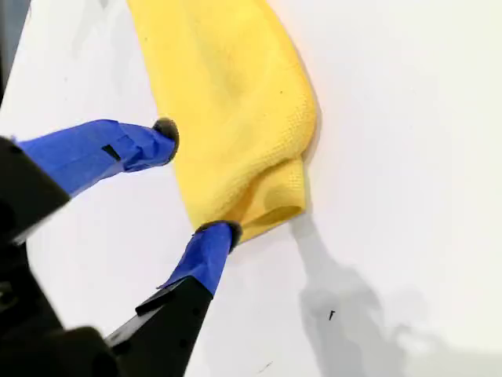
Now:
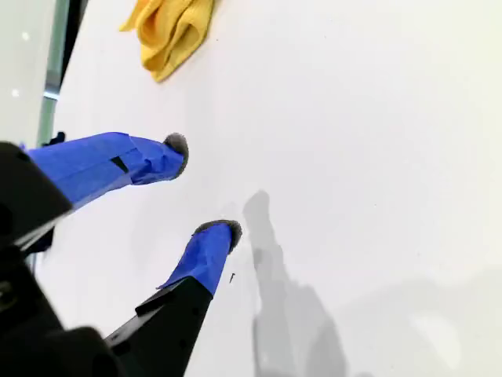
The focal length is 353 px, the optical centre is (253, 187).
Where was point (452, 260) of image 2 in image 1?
out of view
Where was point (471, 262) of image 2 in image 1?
out of view
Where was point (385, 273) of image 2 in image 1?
out of view
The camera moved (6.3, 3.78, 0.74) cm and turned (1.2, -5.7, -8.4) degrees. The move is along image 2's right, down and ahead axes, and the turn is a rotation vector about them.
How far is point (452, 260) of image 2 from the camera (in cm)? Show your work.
Same point in image 1: out of view, so can't triangulate
Depth ~ 10.4 cm
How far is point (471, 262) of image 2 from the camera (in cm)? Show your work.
Same point in image 1: out of view, so can't triangulate
Depth ~ 10.0 cm
